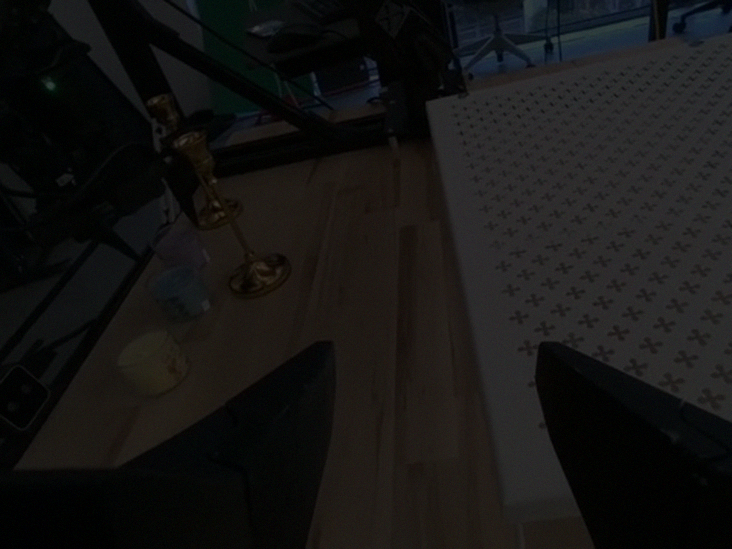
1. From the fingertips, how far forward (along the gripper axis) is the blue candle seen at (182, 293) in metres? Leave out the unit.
0.349
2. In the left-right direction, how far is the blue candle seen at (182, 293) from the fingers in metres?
0.223 left
